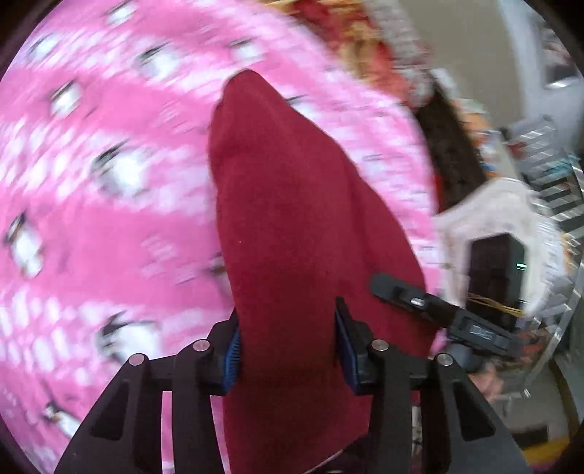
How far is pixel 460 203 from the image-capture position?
35.57 inches

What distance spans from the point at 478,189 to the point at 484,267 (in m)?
0.992

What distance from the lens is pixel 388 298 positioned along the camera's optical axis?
0.149 meters

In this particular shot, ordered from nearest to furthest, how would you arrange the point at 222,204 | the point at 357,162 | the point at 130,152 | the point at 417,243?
the point at 222,204 → the point at 130,152 → the point at 357,162 → the point at 417,243

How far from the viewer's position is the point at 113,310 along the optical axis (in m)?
0.116

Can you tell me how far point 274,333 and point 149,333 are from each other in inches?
4.08

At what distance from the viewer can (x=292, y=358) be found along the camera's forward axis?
9.3cm

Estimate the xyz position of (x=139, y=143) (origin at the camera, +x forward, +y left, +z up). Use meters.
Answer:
(0.145, 0.131, 0.087)

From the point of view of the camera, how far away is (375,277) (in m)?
0.156

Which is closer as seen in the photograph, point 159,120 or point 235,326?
point 235,326

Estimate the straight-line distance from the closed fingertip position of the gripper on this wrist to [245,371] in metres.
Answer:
0.051

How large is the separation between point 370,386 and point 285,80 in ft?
1.044

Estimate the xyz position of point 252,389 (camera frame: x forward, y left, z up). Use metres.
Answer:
(0.090, 0.019, -0.070)

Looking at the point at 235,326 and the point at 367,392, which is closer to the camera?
the point at 367,392

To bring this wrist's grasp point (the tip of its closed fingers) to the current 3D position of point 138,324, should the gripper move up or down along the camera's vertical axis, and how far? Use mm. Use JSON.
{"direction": "down", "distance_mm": 22}

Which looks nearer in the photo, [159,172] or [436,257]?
[159,172]

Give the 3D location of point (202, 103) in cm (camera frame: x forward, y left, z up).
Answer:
(18.6, 9.4, 14.8)

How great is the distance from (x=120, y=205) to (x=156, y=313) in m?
0.085

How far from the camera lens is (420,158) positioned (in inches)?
20.45

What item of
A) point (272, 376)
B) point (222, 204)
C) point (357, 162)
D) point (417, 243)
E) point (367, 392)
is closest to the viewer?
point (367, 392)

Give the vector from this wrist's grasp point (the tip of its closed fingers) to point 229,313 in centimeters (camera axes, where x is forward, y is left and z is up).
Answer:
(3.9, 5.0, -2.0)

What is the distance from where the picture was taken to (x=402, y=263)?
180 mm

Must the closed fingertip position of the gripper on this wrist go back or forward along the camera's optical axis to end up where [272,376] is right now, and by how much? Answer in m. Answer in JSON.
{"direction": "back", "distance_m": 0.039}

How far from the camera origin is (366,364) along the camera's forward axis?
6.9 cm

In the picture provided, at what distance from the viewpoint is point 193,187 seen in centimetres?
17.3

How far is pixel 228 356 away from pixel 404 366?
63 mm

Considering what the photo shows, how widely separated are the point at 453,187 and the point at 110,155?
4.274 feet
